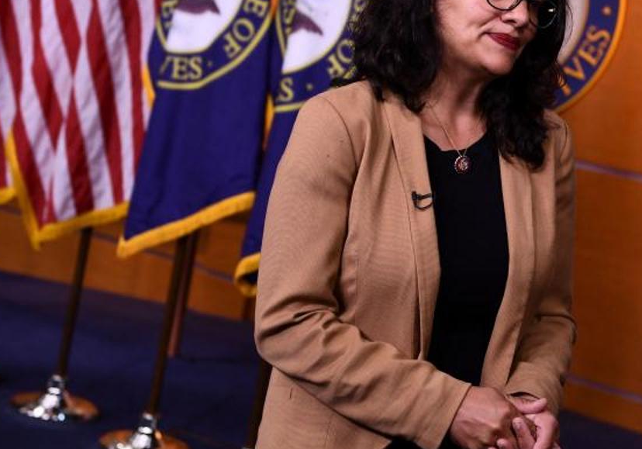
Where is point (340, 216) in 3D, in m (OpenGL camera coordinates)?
(0.03, 0.01, -1.59)

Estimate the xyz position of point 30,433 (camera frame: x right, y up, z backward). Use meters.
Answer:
(-1.05, -0.76, -4.31)

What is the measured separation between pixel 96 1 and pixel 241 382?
1.98 meters

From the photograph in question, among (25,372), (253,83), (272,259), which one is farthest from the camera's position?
(25,372)

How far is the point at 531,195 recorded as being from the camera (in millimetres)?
1745

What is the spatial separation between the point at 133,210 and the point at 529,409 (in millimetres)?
2894

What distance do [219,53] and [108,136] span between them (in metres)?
0.64

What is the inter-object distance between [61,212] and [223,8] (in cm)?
104

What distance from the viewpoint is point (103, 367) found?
211 inches

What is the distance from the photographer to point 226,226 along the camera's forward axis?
6.71m

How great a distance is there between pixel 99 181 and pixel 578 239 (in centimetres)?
257

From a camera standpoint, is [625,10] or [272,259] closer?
[272,259]

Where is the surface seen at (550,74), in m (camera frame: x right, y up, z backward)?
(0.36, 0.24, -1.86)

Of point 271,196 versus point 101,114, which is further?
point 101,114

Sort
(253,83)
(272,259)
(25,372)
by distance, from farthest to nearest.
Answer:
(25,372), (253,83), (272,259)

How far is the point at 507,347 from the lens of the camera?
1.69 m

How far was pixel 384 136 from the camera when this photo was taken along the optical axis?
5.42ft

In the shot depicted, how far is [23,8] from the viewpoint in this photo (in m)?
4.70

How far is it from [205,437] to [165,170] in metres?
1.09

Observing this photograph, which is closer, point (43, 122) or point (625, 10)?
point (43, 122)

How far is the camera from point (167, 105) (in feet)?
14.0

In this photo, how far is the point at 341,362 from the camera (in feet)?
5.11

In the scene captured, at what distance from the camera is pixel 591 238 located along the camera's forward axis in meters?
5.92
